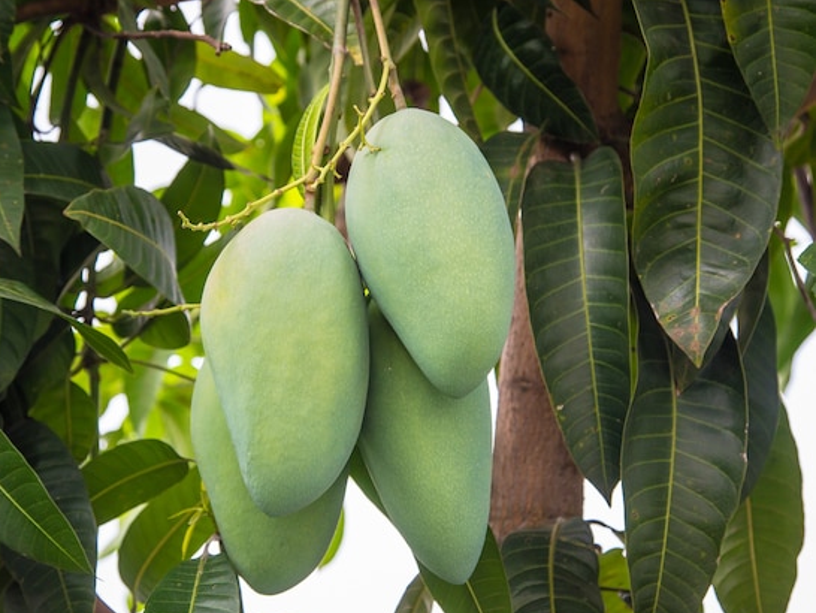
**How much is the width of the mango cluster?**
Measured across, the mango cluster comes to 128mm.

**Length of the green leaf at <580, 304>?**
Lengthwise, the green leaf at <580, 304> comes in at around 187mm.

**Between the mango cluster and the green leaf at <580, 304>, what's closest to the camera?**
In the comparison between the mango cluster and the green leaf at <580, 304>, the closer to the camera is the mango cluster.

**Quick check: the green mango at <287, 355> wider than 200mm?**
no

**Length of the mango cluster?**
Taking its longest dimension, the mango cluster measures about 214mm.

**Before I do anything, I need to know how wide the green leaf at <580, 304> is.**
To grasp the green leaf at <580, 304>, the gripper must open about 55mm.

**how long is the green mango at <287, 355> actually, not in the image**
Taking its longest dimension, the green mango at <287, 355> measures about 127mm.

